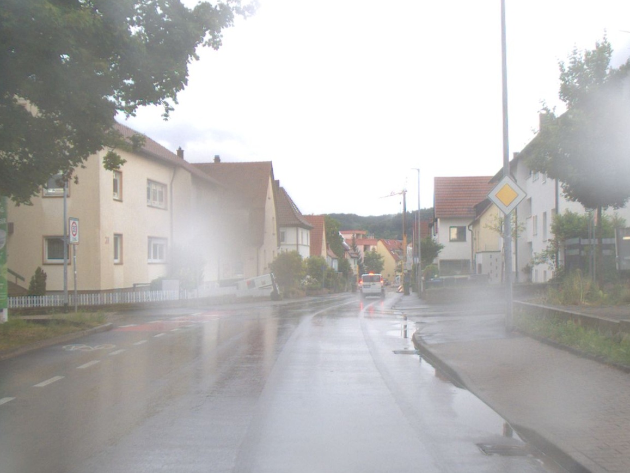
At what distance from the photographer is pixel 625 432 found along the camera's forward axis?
301 inches

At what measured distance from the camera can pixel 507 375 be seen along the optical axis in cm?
1167

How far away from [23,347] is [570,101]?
1301 cm

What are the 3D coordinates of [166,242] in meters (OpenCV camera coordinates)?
(-8.20, 0.32, 48.71)

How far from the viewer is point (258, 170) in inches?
2924

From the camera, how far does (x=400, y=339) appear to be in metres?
18.1

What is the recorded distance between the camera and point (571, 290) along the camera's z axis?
21091mm

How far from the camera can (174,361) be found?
49950 millimetres

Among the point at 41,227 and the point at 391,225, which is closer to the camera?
the point at 391,225

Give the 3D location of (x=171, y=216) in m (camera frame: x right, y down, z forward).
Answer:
(-8.04, -1.08, 49.35)

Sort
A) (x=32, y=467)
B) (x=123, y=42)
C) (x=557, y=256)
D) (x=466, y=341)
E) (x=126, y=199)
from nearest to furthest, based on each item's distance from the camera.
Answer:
(x=32, y=467) < (x=123, y=42) < (x=466, y=341) < (x=557, y=256) < (x=126, y=199)

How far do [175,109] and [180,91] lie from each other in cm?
350

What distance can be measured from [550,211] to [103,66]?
29089 millimetres

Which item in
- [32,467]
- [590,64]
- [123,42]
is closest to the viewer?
[32,467]

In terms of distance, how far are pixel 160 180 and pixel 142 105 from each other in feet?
104

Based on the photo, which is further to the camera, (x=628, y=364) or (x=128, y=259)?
(x=128, y=259)

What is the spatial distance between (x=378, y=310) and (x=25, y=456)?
200 ft

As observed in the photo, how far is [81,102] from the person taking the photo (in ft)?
45.7

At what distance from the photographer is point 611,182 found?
771 inches

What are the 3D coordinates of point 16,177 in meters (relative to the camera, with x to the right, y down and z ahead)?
(-5.09, -0.96, 15.08)

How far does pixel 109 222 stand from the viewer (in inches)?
1545

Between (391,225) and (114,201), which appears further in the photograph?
(114,201)

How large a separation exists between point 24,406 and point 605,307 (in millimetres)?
11667
